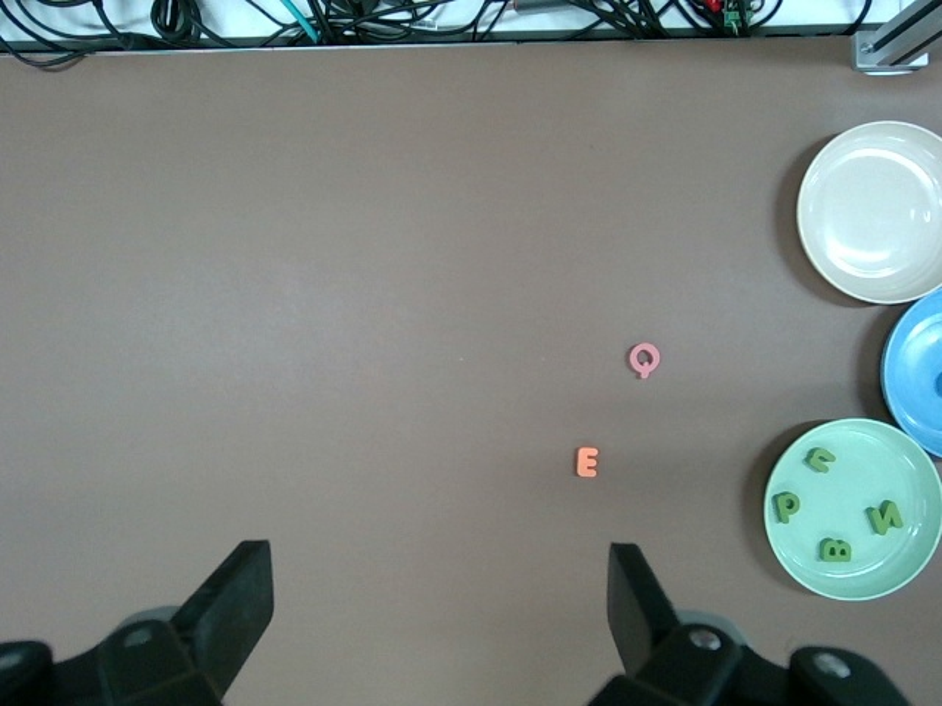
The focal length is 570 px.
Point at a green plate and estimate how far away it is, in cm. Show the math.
Location: (855, 489)
Edge pixels: (852, 419), (852, 599)
Apparent size = 599 - 419 = 180 px
Physical size ~ 19.7 cm
Depth = focal length * physical size / apparent size = 570 * 19.7 / 180 = 62.4 cm
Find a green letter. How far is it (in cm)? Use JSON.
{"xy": [885, 518], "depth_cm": 62.8}
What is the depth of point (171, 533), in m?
0.627
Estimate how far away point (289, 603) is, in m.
0.631
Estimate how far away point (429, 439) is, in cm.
63.2
